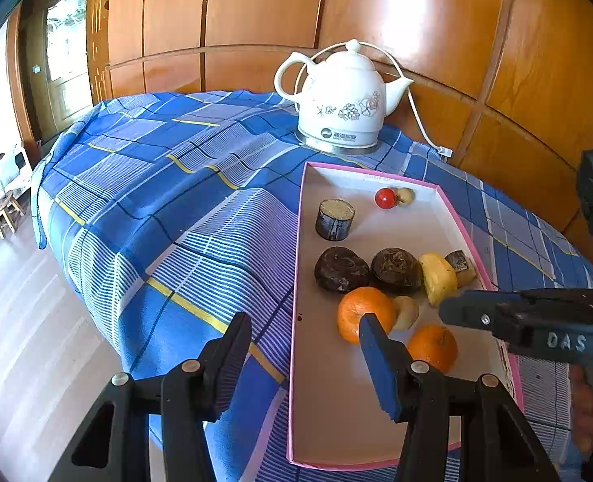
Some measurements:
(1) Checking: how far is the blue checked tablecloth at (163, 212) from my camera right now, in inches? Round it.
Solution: 9 inches.
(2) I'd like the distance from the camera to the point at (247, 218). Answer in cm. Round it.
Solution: 23 centimeters.
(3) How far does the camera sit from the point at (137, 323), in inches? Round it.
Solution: 7 inches.
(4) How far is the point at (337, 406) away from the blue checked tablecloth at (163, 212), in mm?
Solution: 230 millimeters.
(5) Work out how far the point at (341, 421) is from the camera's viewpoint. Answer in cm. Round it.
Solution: 13 centimeters.
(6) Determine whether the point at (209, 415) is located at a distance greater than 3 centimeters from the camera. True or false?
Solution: True.
